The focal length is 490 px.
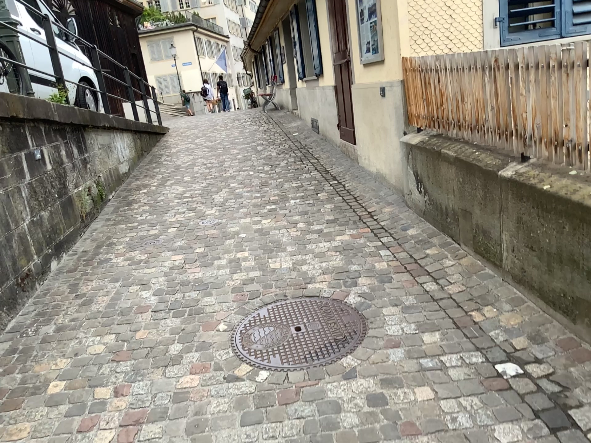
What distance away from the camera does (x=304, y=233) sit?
164 inches

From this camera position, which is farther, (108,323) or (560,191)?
(108,323)

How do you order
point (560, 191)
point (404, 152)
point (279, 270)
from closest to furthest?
point (560, 191), point (279, 270), point (404, 152)

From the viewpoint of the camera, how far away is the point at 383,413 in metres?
2.00

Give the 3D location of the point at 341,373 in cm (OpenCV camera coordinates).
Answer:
(24, 71, 229)

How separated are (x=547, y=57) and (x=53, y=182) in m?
3.83

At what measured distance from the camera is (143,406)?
2.20 m

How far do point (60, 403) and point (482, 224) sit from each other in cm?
244

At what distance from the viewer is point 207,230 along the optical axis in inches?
176

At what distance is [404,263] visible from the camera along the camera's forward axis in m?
3.37

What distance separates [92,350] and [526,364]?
2.20m

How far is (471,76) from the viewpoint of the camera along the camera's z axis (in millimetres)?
2918

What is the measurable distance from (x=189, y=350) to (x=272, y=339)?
44cm

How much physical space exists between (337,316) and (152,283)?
4.66 feet

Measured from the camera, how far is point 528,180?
2.40 m

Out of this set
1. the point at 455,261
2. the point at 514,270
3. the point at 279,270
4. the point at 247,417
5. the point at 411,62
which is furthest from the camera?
the point at 411,62

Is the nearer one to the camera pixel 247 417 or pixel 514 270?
pixel 247 417

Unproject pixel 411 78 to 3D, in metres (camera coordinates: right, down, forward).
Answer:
(0.94, -1.12, 3.84)

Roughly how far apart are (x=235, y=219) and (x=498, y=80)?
2.73 m

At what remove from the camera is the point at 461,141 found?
3199mm

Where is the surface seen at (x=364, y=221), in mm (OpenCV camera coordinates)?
(641, -2, 4230)

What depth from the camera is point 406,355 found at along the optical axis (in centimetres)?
238
